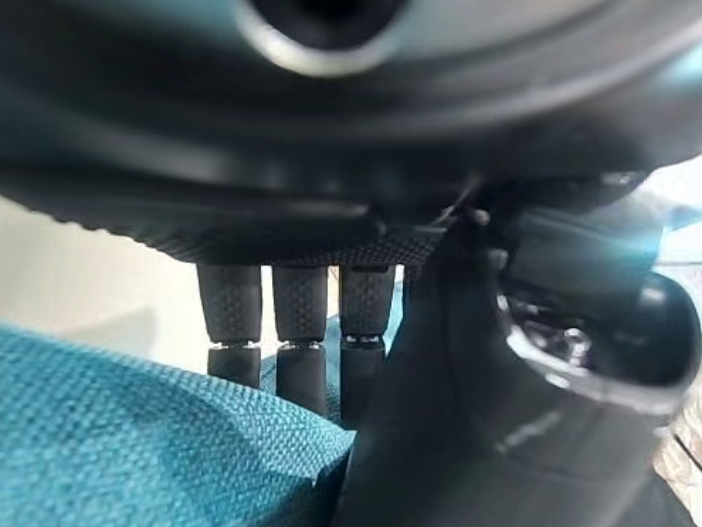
How far does the camera sit from the point at (x=613, y=476)? No need to be exact. about 2 inches
How far from the camera would you say the point at (x=585, y=465) is? No need to be exact. about 2 inches
Report the point-to-point distance between the point at (x=614, y=13) and the point at (x=585, y=465). No need to be exact. about 2 inches
the depth at the point at (x=410, y=269)? No need to be exact. about 3 inches
Distance of the point at (x=614, y=13) from the lens? No need to be exact. about 2 inches
What's the range from the camera to the point at (x=411, y=227)? No need to be exact. about 3 inches
